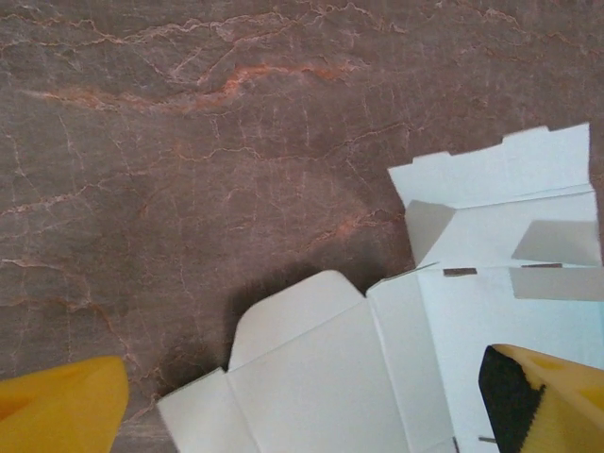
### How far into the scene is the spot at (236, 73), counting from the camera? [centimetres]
Roughly 20.9 centimetres.

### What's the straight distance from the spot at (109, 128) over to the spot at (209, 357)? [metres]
Looks like 0.136 metres.

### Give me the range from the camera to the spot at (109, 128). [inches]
It's about 7.3 inches away.

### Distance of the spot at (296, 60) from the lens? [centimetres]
Close to 22.4 centimetres.

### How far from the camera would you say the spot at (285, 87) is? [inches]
Close to 8.8 inches.

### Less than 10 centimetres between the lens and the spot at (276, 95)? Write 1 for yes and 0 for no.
0

